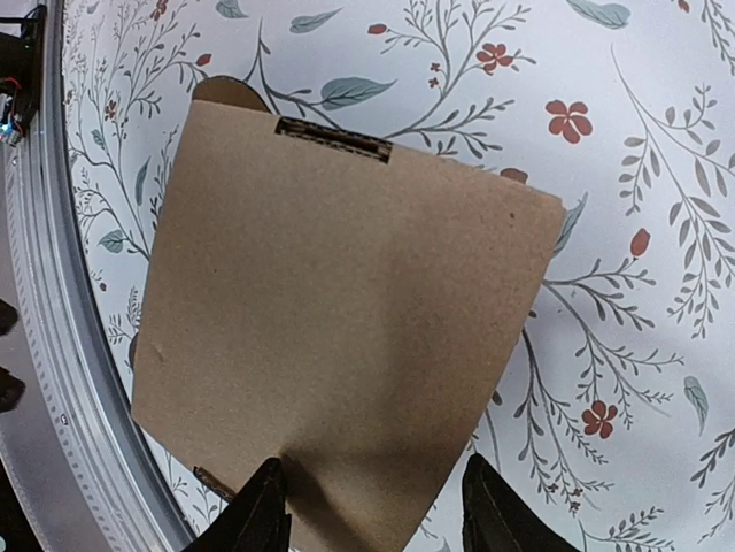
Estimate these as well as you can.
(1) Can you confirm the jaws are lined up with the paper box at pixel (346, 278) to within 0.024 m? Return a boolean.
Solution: False
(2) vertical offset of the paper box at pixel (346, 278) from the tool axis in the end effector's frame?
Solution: 0.051 m up.
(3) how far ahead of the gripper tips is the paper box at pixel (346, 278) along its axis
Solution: 0.013 m.
